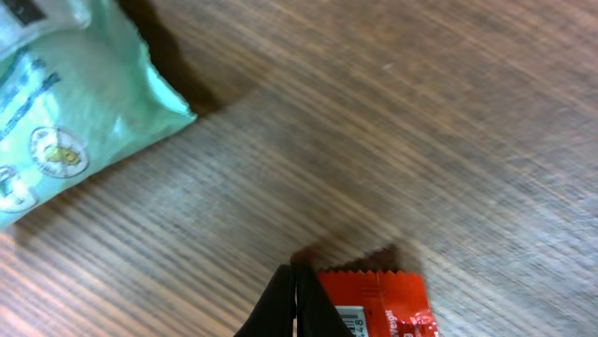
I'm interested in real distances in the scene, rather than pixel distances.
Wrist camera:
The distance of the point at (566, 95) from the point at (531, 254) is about 4.0 centimeters.
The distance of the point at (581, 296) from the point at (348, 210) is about 6.3 centimeters.
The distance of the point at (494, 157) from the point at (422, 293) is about 4.0 centimeters.
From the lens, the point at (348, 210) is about 8.6 centimeters away.
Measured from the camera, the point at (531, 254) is 7.7 centimeters away.
